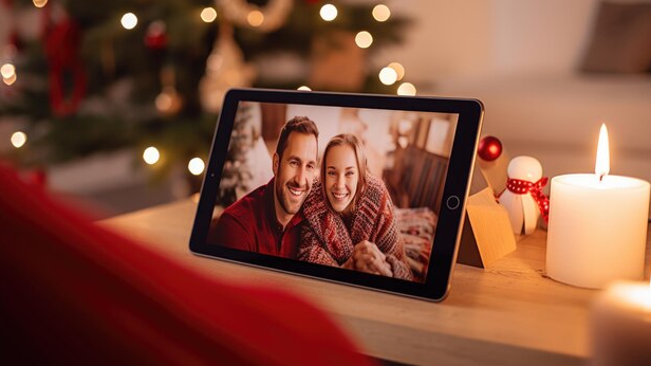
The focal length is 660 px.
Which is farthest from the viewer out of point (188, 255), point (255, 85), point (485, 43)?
point (485, 43)

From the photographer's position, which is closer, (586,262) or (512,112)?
(586,262)

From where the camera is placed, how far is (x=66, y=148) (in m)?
2.22

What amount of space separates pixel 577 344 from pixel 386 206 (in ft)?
0.69

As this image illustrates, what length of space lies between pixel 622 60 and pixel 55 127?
188cm

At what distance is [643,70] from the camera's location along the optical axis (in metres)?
2.09

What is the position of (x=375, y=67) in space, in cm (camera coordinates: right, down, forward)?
(19, -44, 248)

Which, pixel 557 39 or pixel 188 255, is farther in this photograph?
pixel 557 39

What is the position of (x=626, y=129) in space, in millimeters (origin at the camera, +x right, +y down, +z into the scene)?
(787, -140, 1717)

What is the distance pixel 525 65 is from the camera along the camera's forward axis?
2527mm

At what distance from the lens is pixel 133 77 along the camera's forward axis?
2.27 metres

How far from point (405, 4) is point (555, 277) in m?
2.65

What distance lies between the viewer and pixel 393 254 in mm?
597

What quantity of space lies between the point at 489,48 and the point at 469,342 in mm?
2644

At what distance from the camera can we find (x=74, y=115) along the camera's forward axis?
220 cm

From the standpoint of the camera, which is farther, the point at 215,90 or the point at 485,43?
the point at 485,43

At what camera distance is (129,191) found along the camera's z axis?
10.0ft

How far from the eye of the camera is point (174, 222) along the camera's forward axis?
2.72 ft

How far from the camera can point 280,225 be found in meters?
0.65

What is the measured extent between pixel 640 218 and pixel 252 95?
1.35 feet

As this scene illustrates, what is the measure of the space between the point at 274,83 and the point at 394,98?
5.19 feet

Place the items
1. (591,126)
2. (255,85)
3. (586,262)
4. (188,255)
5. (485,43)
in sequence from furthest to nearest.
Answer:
(485,43)
(255,85)
(591,126)
(188,255)
(586,262)

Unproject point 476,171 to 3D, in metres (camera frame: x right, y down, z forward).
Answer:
(0.17, -0.01, 0.75)
